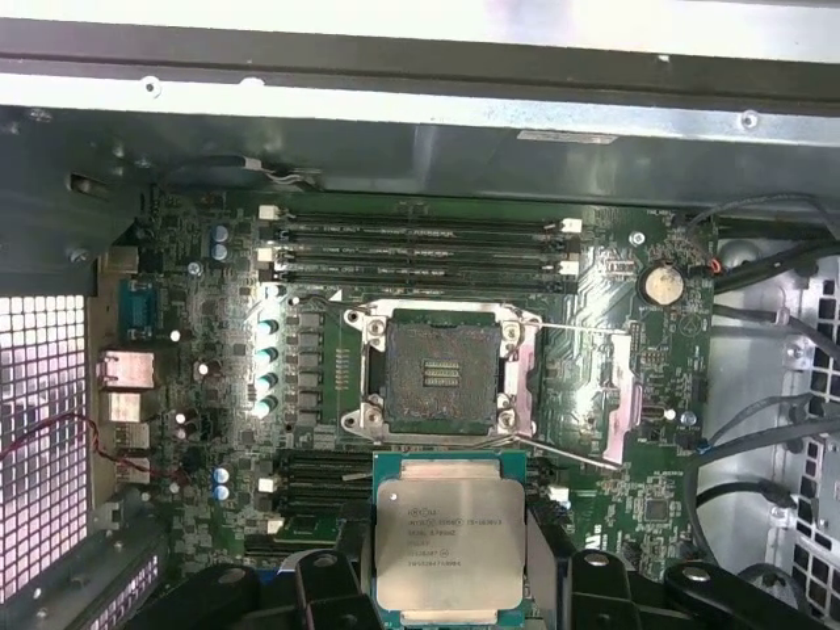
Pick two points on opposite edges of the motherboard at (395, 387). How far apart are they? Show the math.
Real span ≈ 28.5 cm
Opposite edges: (150, 384), (705, 393)
Apparent span = √((705 − 150)² + (393 − 384)²) = 555 px
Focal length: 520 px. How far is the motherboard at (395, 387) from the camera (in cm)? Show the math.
Depth = focal length × real span ÷ apparent span = 520 × 28.5 ÷ 555 = 26.7 cm
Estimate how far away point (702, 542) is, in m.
0.277
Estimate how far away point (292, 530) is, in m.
0.266
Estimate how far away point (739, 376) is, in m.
0.295
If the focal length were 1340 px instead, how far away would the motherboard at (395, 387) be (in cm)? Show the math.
Depth = focal length × real span ÷ apparent span = 1340 × 28.5 ÷ 555 = 68.8 cm
